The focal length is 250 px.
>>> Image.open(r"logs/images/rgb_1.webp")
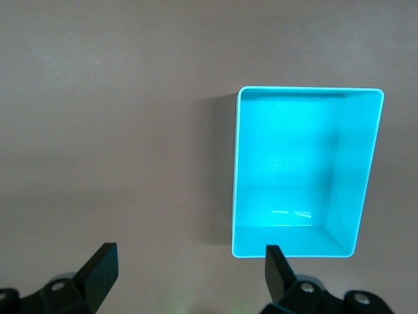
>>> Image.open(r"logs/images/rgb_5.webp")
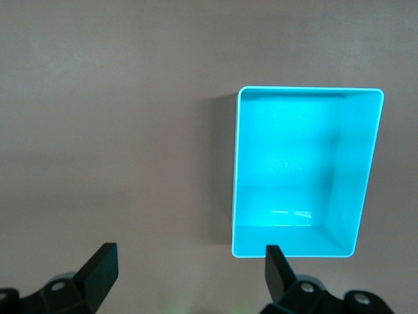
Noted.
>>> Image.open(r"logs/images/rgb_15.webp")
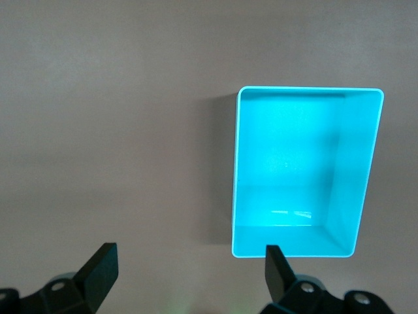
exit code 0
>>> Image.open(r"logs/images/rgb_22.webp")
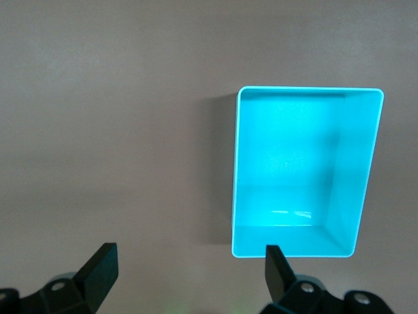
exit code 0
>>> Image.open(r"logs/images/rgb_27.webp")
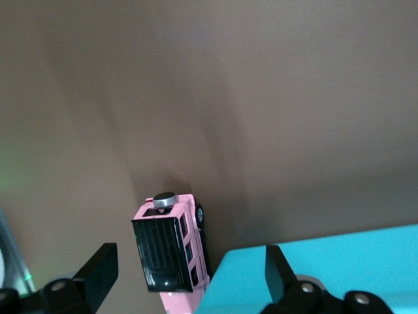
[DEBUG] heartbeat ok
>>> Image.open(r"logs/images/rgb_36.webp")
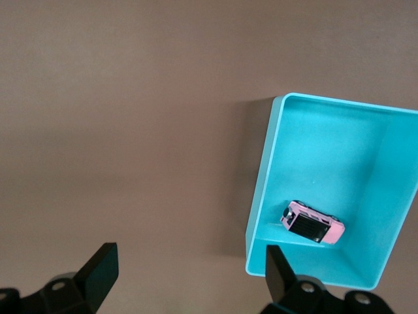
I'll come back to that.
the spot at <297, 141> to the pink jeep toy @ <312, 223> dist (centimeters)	15.7
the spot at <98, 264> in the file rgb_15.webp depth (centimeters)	12.5
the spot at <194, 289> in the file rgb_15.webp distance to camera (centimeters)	62.8
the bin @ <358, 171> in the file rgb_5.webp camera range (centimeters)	47.2
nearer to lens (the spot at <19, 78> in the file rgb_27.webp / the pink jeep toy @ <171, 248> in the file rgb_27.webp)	pink jeep toy @ <171, 248> in the file rgb_27.webp
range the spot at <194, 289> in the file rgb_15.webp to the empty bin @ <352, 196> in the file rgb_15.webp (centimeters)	42.9
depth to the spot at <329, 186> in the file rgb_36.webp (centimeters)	50.1
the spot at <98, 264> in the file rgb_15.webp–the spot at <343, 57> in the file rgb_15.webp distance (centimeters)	53.6
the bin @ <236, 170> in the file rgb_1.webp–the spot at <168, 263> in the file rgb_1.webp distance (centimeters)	31.6
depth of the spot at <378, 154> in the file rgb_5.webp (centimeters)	53.6
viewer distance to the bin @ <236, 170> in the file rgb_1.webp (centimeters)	44.7
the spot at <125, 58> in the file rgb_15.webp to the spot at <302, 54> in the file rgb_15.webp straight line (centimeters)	33.9
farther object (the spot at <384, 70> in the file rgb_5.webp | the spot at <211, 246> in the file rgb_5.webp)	spot at <211, 246> in the file rgb_5.webp
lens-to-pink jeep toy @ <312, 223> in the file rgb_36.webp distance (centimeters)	47.5
